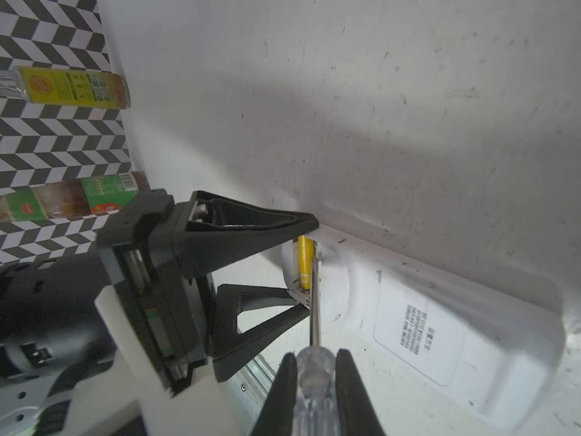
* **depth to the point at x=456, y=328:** 9.6 centimetres.
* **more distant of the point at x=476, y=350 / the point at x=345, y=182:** The point at x=345, y=182.
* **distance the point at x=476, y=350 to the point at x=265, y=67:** 18.8 centimetres.
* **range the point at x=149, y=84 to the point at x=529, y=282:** 41.8 centimetres.
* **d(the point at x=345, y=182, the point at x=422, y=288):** 6.5 centimetres.
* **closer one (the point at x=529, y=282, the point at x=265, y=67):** The point at x=529, y=282.
